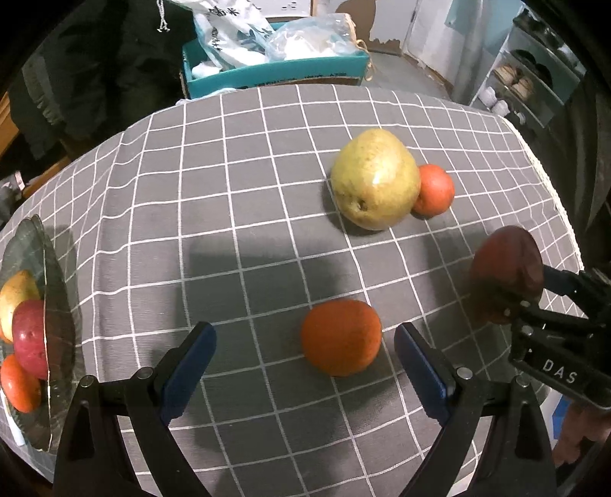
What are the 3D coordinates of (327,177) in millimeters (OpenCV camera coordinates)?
(20, -69, 193)

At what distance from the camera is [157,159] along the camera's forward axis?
168mm

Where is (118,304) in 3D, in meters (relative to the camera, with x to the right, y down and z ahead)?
(-0.127, 0.032, 0.121)

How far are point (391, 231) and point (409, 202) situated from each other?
0.156ft

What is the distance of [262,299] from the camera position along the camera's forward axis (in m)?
0.150

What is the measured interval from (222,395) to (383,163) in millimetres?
171

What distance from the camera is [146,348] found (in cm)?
11.7

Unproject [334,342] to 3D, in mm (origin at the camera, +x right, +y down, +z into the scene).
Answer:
(15, 41, 110)

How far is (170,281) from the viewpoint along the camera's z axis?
13.9 cm

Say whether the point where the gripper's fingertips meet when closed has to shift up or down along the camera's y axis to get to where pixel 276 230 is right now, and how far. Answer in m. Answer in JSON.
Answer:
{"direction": "up", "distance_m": 0.055}

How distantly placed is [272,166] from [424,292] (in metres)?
0.163

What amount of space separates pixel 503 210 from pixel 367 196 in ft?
0.731

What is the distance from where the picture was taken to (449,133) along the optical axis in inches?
9.02

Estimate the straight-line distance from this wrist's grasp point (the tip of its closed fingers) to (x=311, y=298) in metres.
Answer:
0.027

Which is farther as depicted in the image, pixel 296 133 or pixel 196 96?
pixel 196 96

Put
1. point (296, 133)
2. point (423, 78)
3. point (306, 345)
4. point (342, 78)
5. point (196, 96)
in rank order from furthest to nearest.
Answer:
point (423, 78), point (342, 78), point (196, 96), point (296, 133), point (306, 345)

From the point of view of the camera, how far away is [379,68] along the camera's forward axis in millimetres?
999

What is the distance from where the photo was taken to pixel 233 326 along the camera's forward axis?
0.140 meters

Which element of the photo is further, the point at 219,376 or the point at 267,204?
the point at 267,204

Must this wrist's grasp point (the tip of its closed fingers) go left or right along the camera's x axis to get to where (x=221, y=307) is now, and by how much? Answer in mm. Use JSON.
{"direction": "left", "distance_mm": 53}

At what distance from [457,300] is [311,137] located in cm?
19.7

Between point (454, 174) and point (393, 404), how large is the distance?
240 millimetres

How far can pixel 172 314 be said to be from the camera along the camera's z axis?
0.131 m

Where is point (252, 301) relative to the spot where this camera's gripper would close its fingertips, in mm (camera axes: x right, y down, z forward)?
(-33, -7, 18)

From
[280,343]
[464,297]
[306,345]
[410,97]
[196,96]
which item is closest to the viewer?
[306,345]

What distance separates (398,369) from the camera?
13.9cm
